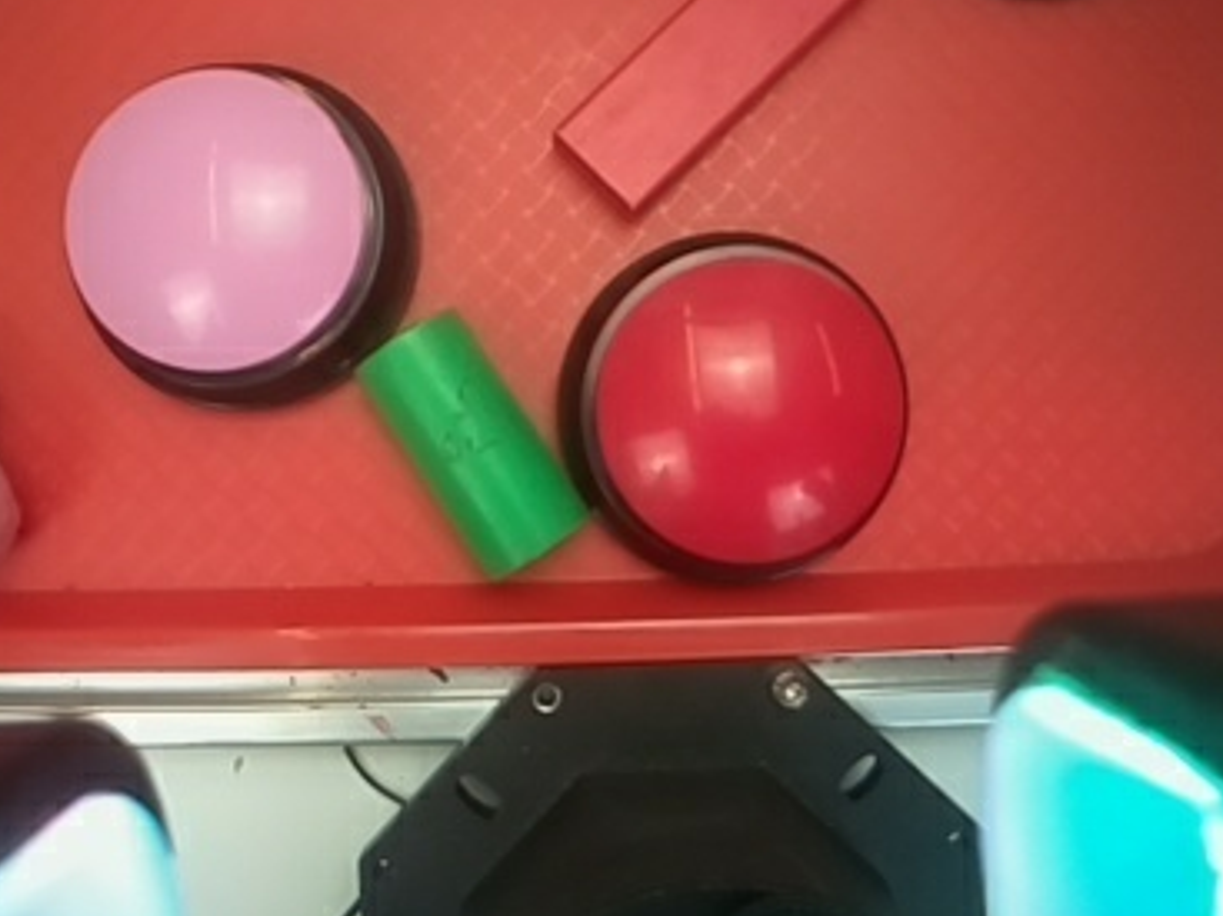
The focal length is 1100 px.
Q1. If you removed whichever of the green cylinder @ (471, 441) or the pink button @ (224, 221) is further left in the image, which would remain?
[a] the green cylinder [b] the pink button
A1. [a] the green cylinder

Q2. A lid slides in horizontally and hides the green cylinder @ (471, 441) only after hiding the pink button @ (224, 221). From which side of the image does it enter: right or left?
[a] right [b] left
A2. [b] left

Q3. Which side, left or right, should the arm veer to deliberately nudge the red tray @ (1144, 341)?
[a] left [b] right
A3. [b] right

